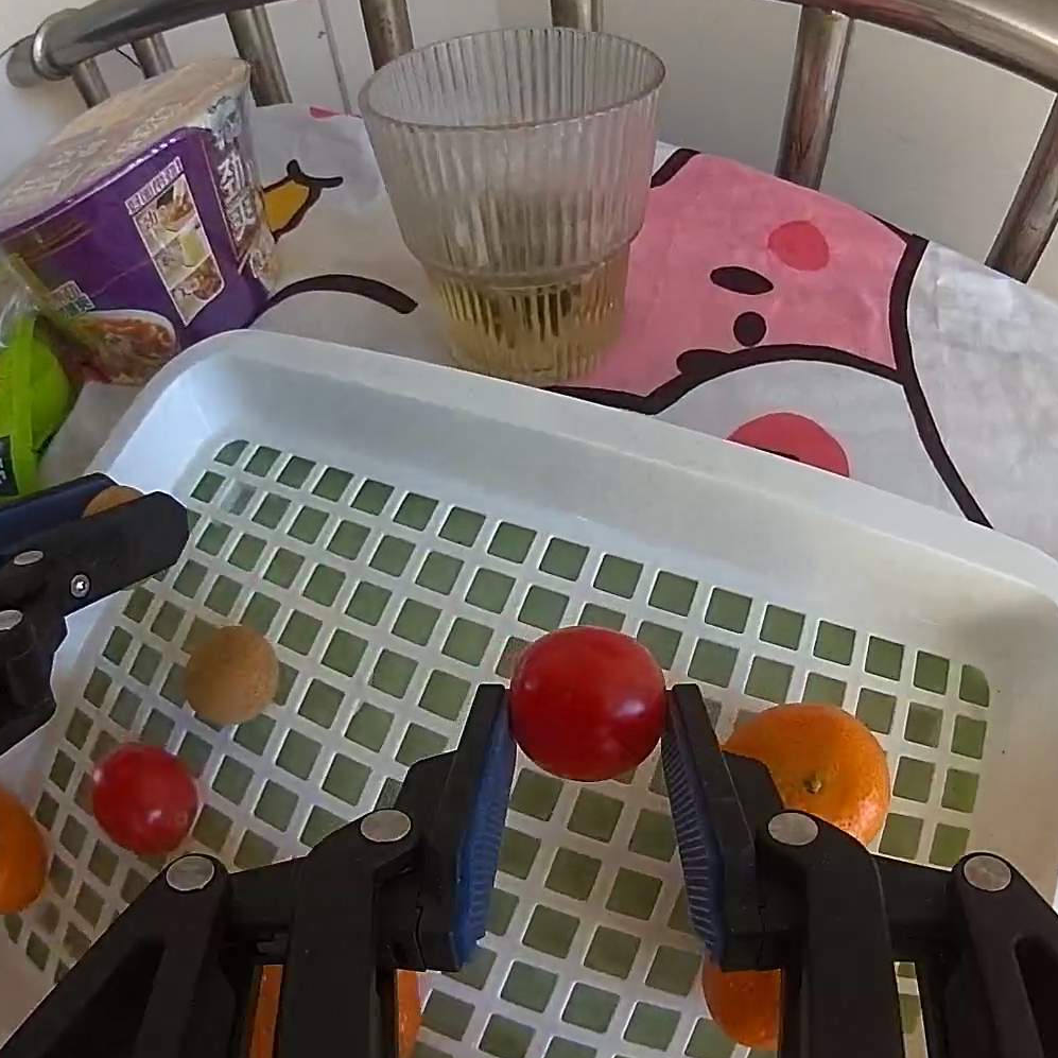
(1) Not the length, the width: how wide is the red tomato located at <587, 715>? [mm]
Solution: About 28 millimeters.
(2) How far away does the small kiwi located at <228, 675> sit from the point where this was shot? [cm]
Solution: About 14.5 centimeters.
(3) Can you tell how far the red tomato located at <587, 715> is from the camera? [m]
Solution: About 0.107 meters.
